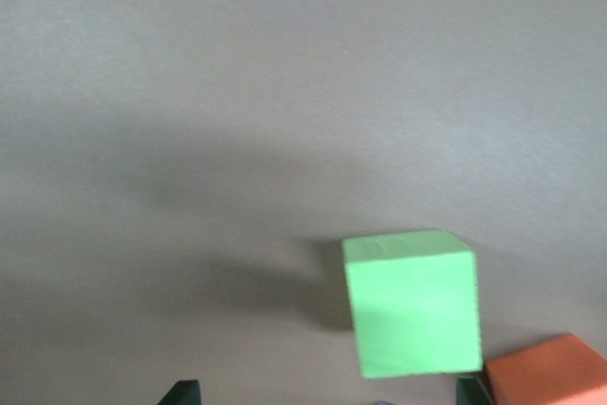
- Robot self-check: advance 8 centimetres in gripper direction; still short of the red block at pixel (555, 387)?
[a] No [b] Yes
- [a] No
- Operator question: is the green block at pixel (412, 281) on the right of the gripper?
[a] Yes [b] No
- [a] Yes
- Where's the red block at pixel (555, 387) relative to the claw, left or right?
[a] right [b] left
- [a] right
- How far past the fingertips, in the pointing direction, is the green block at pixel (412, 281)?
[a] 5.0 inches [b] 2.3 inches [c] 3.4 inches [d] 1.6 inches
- [d] 1.6 inches
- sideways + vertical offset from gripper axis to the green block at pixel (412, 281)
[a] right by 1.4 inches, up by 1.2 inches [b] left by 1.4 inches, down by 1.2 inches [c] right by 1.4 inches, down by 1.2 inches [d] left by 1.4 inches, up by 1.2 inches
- [a] right by 1.4 inches, up by 1.2 inches
